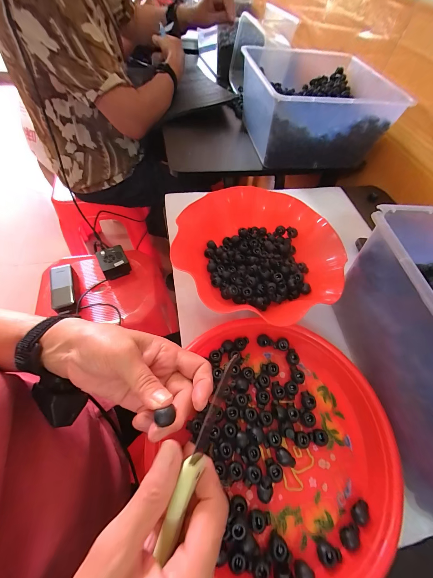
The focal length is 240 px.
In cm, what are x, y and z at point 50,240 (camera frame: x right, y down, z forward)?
(-135.3, -39.2, 193.4)

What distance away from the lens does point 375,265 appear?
261 mm

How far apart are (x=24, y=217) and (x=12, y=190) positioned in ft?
0.95

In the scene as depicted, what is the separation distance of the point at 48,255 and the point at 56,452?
212.1 cm

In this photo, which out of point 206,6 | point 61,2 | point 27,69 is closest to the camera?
point 61,2

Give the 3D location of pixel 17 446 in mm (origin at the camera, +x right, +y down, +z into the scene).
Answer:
(-180, 142, 214)

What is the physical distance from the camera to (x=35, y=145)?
1.53 metres

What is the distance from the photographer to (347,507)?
0.735ft

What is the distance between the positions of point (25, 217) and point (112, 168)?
1757 millimetres

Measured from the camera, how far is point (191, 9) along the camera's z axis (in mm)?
636

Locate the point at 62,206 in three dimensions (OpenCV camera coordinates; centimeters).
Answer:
(-56.3, -30.0, 86.6)

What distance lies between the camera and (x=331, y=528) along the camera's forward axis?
0.22 m

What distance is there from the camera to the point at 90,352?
0.645ft

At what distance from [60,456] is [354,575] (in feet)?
0.91

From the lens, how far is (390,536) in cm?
20.0

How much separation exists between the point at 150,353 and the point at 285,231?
285mm

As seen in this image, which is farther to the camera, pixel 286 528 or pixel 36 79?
pixel 36 79

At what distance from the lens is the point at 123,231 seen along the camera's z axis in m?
1.46

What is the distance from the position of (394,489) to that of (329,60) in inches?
34.11

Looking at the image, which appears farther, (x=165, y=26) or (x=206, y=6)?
(x=165, y=26)

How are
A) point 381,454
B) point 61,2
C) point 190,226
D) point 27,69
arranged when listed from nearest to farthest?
point 381,454, point 190,226, point 61,2, point 27,69

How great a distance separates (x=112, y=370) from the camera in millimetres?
196

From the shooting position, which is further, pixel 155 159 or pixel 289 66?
pixel 155 159
